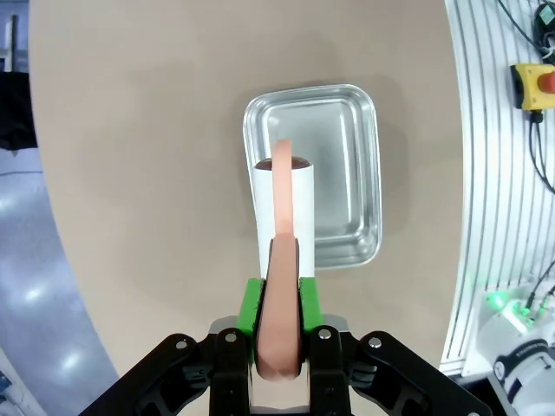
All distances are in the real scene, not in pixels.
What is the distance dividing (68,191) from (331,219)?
1.245 ft

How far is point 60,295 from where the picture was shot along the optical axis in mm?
1493

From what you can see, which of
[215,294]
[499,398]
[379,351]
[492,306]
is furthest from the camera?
[499,398]

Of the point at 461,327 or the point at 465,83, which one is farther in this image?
the point at 461,327

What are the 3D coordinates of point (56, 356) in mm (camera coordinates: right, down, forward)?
(-1576, 1030, 1693)

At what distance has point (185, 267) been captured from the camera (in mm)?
411

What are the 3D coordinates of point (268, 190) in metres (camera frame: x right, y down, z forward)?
(-0.005, -0.015, 0.202)

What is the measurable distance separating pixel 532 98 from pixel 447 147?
9.59 inches

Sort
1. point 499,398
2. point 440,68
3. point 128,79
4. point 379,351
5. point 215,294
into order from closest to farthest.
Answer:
1. point 379,351
2. point 440,68
3. point 128,79
4. point 215,294
5. point 499,398

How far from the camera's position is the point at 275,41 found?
31.4cm

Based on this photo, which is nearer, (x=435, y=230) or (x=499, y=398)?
(x=435, y=230)

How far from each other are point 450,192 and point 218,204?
0.933 ft

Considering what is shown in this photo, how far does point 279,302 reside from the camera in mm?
126

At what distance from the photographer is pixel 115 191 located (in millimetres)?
390

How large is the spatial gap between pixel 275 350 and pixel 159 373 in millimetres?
41

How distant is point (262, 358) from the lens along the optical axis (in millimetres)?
105

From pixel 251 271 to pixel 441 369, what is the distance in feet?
1.769

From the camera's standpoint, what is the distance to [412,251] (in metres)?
0.370

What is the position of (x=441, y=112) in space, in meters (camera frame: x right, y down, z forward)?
(0.189, -0.116, 0.315)

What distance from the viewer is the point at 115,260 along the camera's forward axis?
1.391 ft

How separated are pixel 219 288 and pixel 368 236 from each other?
0.209 m

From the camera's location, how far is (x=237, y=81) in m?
0.332

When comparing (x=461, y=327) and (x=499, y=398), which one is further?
(x=499, y=398)
